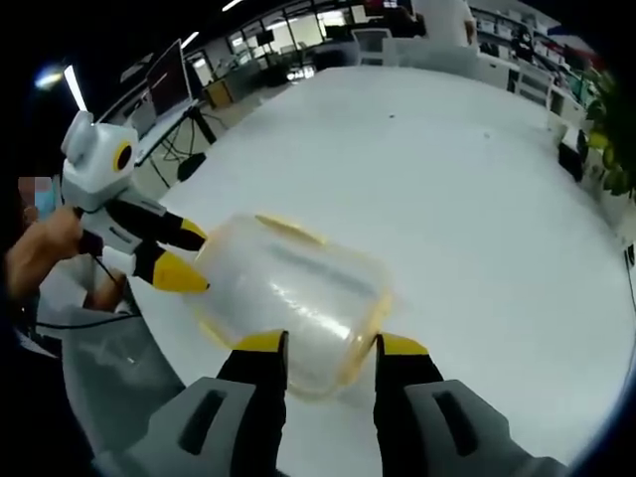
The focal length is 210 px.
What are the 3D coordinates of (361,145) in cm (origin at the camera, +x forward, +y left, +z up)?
(33.3, -6.0, 16.5)

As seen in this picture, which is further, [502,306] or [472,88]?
[472,88]

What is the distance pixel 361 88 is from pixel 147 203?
2.046ft

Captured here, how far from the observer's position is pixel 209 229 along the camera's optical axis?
1.015ft

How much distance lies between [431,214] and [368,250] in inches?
3.65

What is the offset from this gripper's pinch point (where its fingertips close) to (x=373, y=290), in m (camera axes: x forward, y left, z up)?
(0.062, -0.032, 0.009)

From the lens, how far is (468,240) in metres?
0.201

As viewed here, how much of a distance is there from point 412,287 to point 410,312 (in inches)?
1.00

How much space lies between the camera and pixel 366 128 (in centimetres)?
36.4

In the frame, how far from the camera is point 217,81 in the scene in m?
3.081

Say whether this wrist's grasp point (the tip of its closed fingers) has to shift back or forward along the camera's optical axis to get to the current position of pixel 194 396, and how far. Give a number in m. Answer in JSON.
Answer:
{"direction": "back", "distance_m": 0.083}

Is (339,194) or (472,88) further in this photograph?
(472,88)

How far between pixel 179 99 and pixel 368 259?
0.723 metres

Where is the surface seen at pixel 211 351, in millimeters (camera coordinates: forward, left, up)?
(199, 138, -131)

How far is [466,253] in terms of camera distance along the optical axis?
0.638 ft

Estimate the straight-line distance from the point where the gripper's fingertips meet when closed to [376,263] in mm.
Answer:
101

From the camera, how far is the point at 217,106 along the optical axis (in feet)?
11.957

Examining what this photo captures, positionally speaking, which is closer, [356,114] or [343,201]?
[343,201]

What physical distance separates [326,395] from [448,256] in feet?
0.606

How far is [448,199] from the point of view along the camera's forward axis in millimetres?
237

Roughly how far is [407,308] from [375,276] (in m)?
0.045

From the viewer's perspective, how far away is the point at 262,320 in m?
0.184

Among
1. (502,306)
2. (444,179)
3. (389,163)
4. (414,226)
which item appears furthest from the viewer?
(389,163)

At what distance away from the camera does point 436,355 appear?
152 millimetres

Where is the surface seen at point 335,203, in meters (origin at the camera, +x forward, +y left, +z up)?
(0.273, -0.012, 0.050)

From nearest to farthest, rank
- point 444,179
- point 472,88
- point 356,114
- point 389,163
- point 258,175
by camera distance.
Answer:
1. point 444,179
2. point 389,163
3. point 258,175
4. point 356,114
5. point 472,88

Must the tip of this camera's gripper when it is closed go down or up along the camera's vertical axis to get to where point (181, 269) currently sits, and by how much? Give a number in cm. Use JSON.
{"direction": "up", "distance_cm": 3.3}
